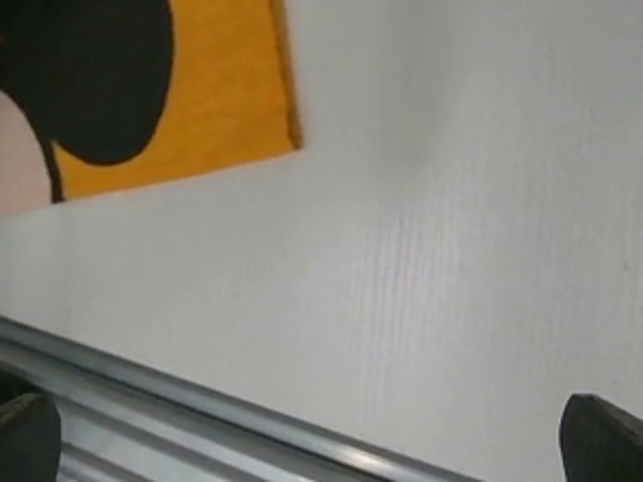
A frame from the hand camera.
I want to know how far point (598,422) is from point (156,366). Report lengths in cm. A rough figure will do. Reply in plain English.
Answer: About 37 centimetres, straight-line.
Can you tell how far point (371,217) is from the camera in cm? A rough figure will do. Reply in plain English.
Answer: 37 centimetres, roughly.
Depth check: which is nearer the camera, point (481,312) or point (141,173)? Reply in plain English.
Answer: The closer one is point (481,312).
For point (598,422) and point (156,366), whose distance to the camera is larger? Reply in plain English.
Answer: Point (156,366) sits farther back.
